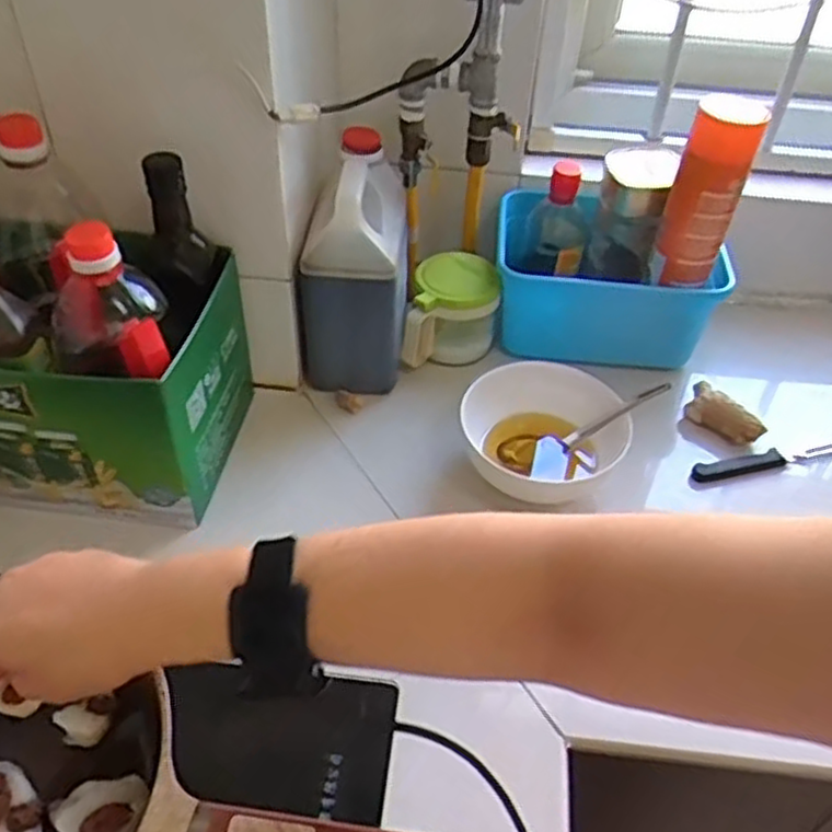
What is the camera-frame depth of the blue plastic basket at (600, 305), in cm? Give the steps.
Opposite edges: (499, 276), (736, 276)
Actual size parallel to the image plane ~ 25.3 cm
Apparent size = 736 - 499 = 237 px
Focal length ~ 800 px
Distance = focal length * actual size / apparent size = 800 * 25.3 / 237 = 85.4 cm
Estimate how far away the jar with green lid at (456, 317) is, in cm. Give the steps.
Opposite edges: (451, 251), (451, 366)
Actual size parallel to the image plane ~ 12.2 cm
Apparent size = 366 - 251 = 115 px
Distance = focal length * actual size / apparent size = 800 * 12.2 / 115 = 84.9 cm
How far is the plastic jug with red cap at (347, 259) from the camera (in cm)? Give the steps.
Opposite edges: (352, 127), (352, 394)
Actual size parallel to the image plane ~ 26.9 cm
Apparent size = 394 - 127 = 267 px
Distance = focal length * actual size / apparent size = 800 * 26.9 / 267 = 80.6 cm
